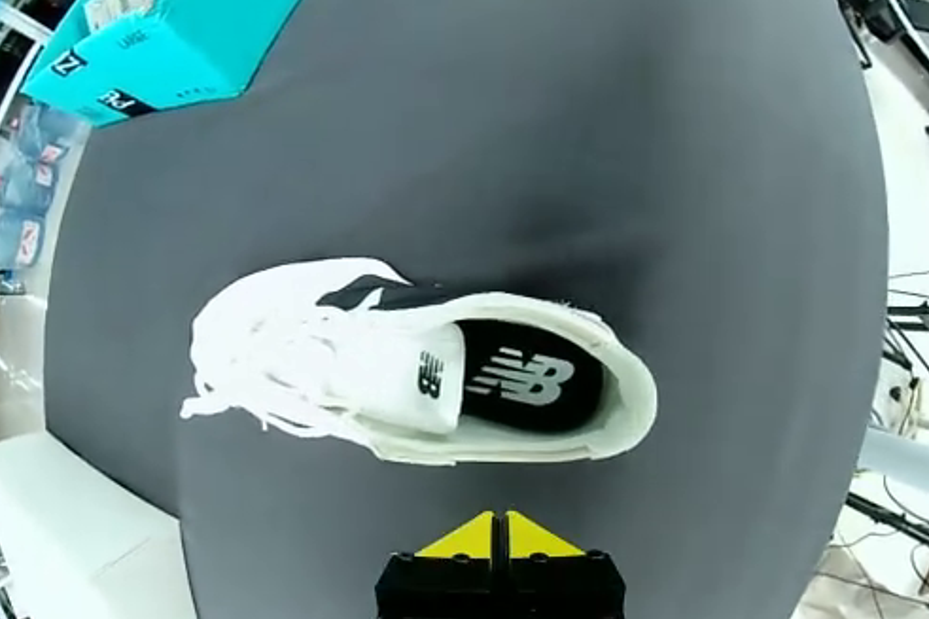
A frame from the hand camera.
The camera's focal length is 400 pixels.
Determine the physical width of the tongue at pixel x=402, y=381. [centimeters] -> Probably around 4.3 cm.
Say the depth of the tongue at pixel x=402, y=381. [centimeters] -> Looks like 18.5 cm.
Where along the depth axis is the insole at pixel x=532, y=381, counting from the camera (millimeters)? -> 235 mm or so.
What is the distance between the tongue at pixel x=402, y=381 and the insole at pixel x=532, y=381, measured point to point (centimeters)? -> Around 8.2 cm, point to point.
